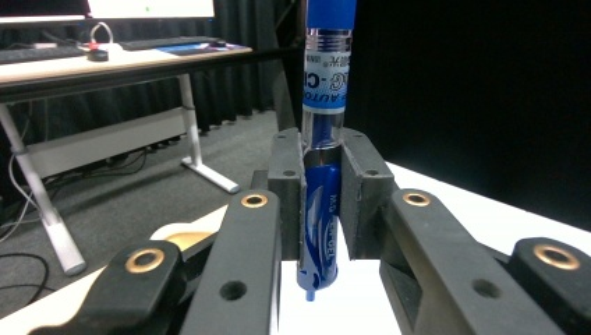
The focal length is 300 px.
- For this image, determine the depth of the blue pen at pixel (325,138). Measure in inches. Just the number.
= 3.1
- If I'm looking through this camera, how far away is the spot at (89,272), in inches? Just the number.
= 45.4
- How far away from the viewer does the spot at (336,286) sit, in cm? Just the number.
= 31.9
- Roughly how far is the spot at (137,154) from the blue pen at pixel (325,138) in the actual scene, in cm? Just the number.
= 221.8
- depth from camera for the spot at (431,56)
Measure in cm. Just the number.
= 91.0
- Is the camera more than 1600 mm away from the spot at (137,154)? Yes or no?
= Yes
